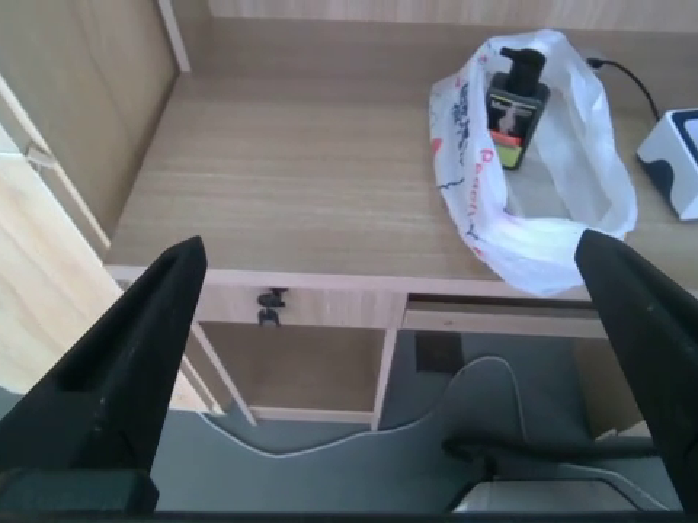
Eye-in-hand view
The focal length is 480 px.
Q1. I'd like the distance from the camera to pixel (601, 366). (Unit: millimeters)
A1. 1028 mm.

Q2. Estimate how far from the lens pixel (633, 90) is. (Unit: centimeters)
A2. 64.8 cm.

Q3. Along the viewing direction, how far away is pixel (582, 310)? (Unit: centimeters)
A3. 55.9 cm.

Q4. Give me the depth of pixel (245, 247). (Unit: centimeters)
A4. 48.2 cm.

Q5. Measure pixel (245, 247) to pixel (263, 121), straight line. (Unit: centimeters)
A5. 19.3 cm.

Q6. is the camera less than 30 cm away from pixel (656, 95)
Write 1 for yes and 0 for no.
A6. 0

